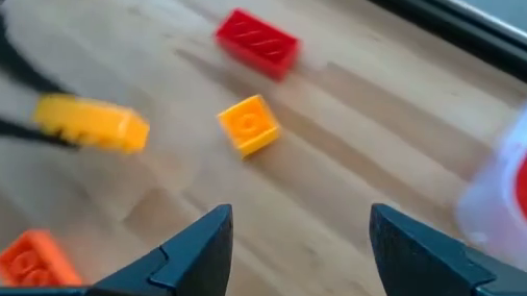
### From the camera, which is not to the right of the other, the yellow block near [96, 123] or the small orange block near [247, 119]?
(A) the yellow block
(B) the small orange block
A

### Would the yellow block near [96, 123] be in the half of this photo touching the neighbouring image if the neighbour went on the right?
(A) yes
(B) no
B

